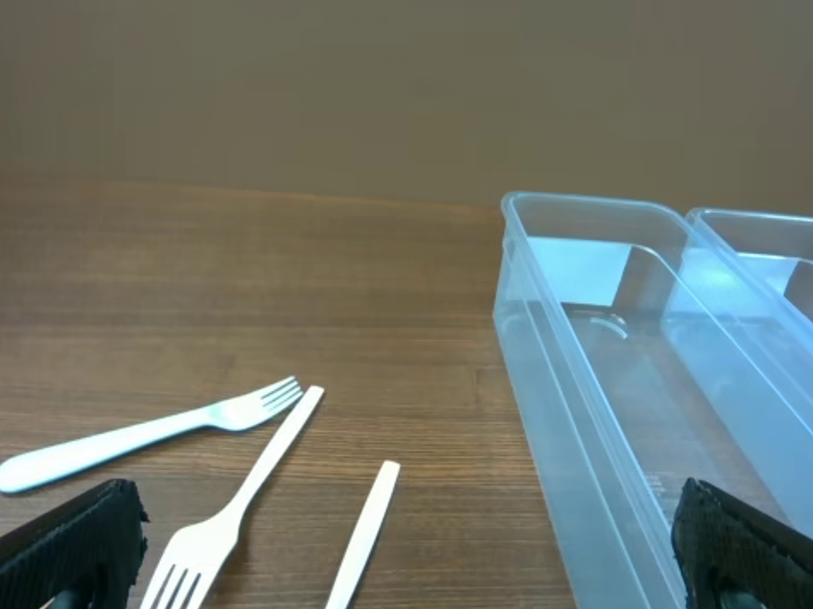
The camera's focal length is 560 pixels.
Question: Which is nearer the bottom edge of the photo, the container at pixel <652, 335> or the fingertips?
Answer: The fingertips are closer to the bottom edge than the container at pixel <652, 335>.

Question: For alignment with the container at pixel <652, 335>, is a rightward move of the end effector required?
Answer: Yes

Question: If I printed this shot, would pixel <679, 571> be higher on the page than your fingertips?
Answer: No.

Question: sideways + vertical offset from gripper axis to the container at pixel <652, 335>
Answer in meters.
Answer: Shift 0.191 meters right and 0.139 meters down.

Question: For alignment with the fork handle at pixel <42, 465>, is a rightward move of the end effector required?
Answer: No

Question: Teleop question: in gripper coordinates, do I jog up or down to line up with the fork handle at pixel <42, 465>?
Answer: You'd move down.

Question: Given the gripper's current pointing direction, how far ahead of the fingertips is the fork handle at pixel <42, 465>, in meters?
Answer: Close to 0.147 meters.

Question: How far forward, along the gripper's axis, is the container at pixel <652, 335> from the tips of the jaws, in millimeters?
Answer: 316 millimeters from the fingertips.

